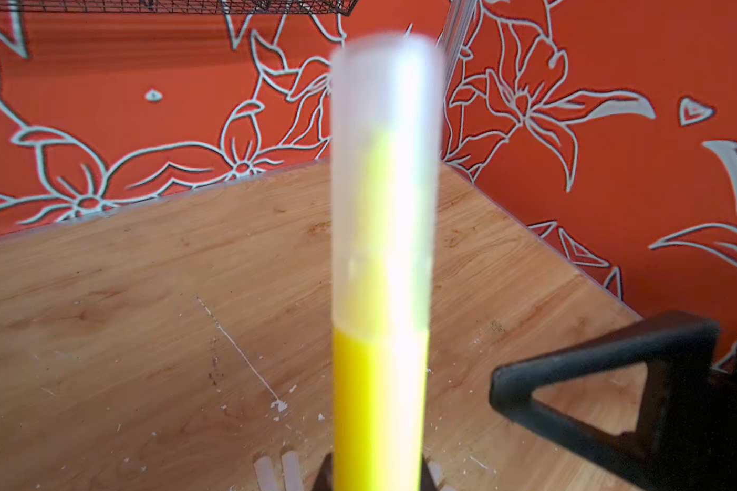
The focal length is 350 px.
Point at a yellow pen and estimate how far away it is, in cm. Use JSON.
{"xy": [387, 69], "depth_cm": 4.1}
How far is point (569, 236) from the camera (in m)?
0.709
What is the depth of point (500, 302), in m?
0.545
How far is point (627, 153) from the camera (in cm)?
59.0
